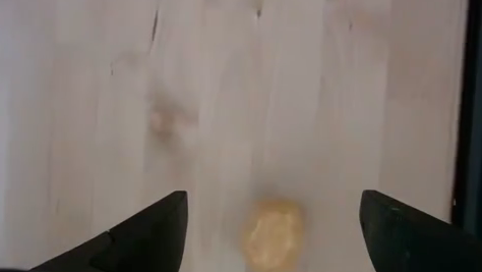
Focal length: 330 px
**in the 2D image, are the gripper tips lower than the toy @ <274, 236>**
No.

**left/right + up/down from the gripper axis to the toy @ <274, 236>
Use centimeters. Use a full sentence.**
Move the gripper 1.6 cm to the right and 7.6 cm down.

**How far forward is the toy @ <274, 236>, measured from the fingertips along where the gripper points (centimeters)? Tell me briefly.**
About 9.2 cm.

